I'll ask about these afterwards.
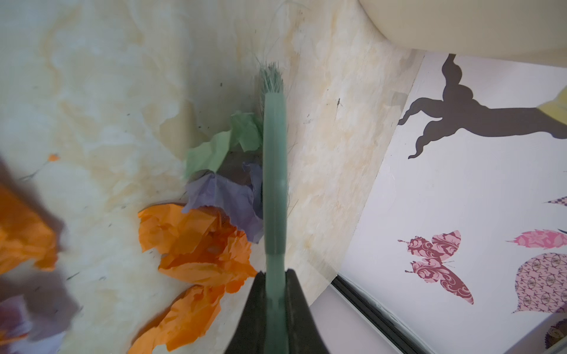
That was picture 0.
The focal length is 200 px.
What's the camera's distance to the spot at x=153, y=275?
0.165 metres

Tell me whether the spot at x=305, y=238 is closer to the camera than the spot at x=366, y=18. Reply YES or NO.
NO

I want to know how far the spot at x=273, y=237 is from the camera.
0.078 metres

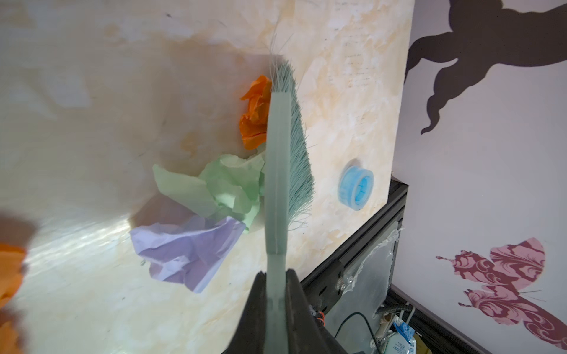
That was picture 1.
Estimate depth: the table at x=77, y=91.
0.088 metres

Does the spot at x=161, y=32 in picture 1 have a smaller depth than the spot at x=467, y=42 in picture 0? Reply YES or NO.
YES

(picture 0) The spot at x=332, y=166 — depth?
0.316 metres

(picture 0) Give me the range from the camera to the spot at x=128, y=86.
0.105 metres

